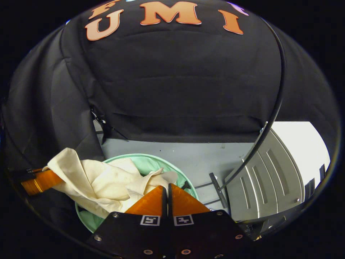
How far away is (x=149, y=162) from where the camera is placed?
0.338 m

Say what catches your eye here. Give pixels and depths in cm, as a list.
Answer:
- green hamper (144, 162): 33.9 cm

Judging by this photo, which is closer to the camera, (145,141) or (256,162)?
(256,162)

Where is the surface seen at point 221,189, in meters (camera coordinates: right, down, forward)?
(0.350, 0.466, 0.638)

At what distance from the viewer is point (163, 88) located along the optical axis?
710 millimetres

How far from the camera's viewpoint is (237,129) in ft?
2.927

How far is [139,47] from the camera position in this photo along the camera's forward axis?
20.56 inches

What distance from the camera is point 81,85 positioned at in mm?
604

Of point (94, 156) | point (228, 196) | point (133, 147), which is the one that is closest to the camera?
point (228, 196)

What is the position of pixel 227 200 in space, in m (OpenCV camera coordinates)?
(0.385, 0.537, 0.566)

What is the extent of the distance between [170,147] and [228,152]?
0.509 m

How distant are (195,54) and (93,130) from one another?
952 mm

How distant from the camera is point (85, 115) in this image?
2.188 feet

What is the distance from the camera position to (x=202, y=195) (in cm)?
63.1

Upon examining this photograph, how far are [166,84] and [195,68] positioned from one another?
22.9 centimetres

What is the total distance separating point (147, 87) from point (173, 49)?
1.092ft

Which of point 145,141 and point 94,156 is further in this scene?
point 145,141

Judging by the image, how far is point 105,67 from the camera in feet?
1.926
